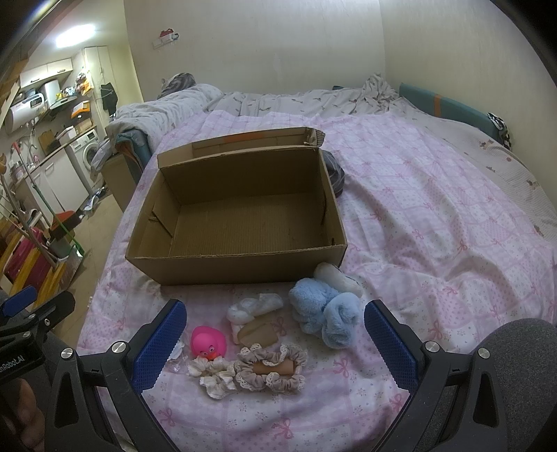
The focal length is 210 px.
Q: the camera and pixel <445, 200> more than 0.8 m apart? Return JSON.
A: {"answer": false}
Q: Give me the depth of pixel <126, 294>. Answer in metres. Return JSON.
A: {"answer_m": 0.288}
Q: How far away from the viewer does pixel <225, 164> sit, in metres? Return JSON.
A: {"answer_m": 0.330}
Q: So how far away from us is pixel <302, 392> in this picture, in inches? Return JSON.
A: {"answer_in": 7.1}
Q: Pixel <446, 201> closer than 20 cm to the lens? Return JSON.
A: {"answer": false}
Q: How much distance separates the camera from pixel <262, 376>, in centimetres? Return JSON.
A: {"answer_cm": 19.0}
